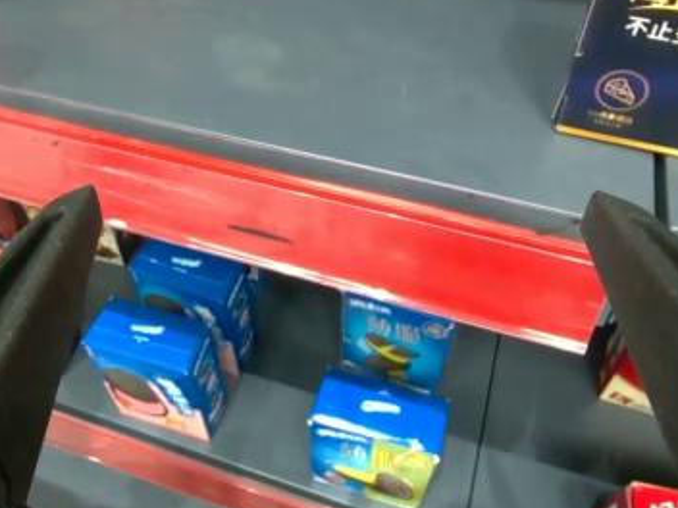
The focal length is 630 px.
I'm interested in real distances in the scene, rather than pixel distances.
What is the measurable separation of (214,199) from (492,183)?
0.347 ft

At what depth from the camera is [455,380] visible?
2.156 feet

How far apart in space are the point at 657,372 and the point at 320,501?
533 mm

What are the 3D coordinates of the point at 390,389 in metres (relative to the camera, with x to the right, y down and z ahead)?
(0.039, 0.104, 0.494)

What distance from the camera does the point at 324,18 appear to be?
0.29 m

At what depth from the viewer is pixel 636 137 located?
23.1 centimetres

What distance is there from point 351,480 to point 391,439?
0.11m

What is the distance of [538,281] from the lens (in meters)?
0.22

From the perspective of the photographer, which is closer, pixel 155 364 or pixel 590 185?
pixel 590 185

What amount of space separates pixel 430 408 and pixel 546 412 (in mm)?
207

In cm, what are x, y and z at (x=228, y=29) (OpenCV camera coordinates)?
(-5.2, -10.6, 29.0)

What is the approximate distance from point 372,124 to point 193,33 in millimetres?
105

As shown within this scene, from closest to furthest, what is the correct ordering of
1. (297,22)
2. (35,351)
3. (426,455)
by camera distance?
(35,351) → (297,22) → (426,455)

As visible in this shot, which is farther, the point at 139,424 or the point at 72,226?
the point at 139,424

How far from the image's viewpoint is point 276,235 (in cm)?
24.8

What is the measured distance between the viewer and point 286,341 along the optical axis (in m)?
0.68

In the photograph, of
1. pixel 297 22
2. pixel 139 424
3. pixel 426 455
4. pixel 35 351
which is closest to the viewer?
pixel 35 351

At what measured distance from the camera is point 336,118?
0.25m

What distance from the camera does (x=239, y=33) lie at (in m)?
0.29

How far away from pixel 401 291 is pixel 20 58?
20.2 centimetres

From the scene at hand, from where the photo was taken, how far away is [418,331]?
0.56m

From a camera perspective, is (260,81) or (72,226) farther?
(260,81)

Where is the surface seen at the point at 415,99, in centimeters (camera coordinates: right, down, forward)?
(3.1, -6.3, 25.5)
